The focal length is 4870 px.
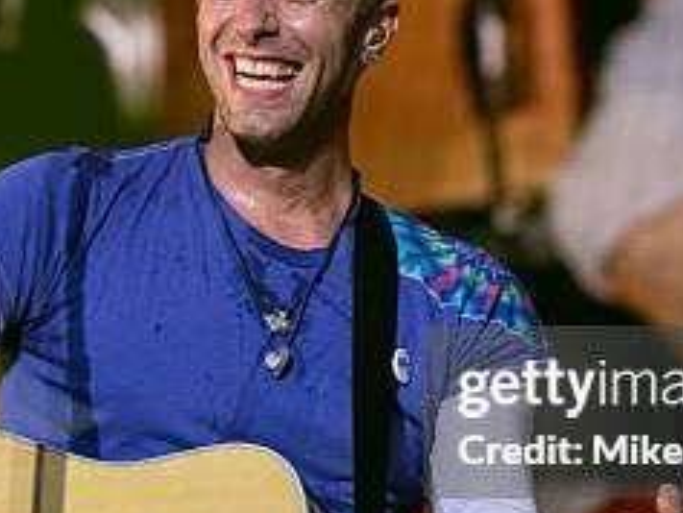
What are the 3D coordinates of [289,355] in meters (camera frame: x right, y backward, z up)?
(-0.07, -6.92, -0.14)

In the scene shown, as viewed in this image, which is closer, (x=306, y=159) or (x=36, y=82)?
(x=306, y=159)

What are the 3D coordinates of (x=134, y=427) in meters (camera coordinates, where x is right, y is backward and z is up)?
(-0.29, -6.92, -0.24)

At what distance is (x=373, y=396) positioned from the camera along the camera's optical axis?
22.6 ft

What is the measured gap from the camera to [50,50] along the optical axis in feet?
32.3

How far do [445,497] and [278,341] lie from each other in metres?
0.35

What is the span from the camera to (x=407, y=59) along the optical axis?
9.59 m

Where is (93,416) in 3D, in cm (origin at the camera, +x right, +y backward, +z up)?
(-35, -695, -23)

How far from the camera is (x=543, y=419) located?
8.45m

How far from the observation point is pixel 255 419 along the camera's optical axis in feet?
22.5

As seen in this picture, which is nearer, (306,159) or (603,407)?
(306,159)

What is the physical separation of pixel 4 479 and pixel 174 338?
328mm

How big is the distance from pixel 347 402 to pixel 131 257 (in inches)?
17.4

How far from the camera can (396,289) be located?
23.2ft

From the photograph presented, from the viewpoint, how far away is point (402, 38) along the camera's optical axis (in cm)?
960

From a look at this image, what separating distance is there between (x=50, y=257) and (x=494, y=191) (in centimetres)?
251

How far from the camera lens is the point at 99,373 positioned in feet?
22.8

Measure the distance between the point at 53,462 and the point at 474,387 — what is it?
0.65 metres

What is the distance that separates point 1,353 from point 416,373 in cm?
63

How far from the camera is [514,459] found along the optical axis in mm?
7086
